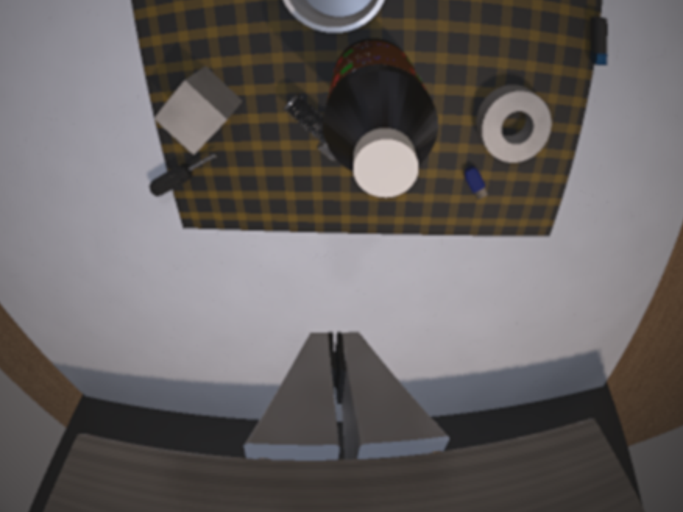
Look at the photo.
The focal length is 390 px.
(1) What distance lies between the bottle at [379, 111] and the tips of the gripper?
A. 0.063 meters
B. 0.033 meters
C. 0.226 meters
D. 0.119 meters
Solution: D.
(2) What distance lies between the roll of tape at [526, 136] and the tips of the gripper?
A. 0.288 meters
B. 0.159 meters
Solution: A.
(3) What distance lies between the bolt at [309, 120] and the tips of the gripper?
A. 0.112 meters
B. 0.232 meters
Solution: B.
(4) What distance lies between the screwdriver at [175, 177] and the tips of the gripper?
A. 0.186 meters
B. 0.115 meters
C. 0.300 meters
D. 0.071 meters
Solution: C.
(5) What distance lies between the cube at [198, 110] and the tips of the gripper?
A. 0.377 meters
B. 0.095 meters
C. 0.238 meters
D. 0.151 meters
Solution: C.
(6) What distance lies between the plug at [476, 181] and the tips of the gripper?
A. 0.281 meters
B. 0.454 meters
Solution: A.
